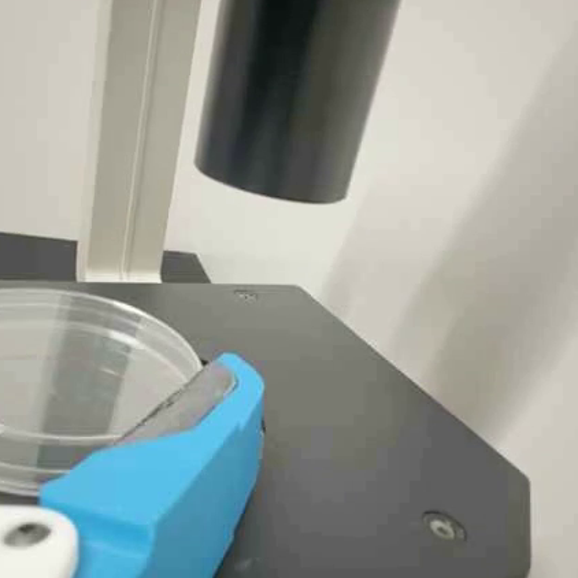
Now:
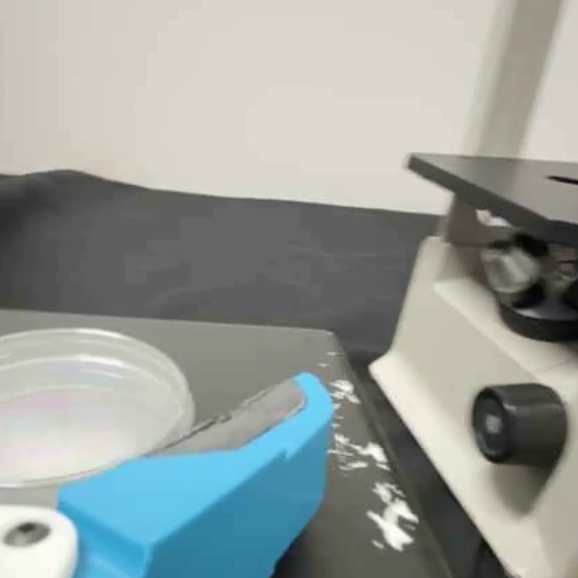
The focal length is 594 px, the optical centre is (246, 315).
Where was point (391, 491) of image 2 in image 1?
moved
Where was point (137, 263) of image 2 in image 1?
out of view
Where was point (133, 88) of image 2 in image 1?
out of view
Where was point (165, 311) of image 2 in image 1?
out of view
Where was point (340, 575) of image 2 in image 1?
moved
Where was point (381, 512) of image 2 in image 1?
moved
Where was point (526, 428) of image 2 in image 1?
out of view
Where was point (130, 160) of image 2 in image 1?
out of view
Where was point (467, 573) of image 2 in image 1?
out of view
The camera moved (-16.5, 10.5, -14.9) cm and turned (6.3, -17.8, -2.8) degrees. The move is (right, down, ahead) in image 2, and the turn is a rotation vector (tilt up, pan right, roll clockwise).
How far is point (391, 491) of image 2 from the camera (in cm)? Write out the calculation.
Same point in image 1: it moved, so can't triangulate
Depth: about 18.8 cm
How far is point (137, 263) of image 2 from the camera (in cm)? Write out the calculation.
Same point in image 1: out of view, so can't triangulate
Depth: about 68.2 cm
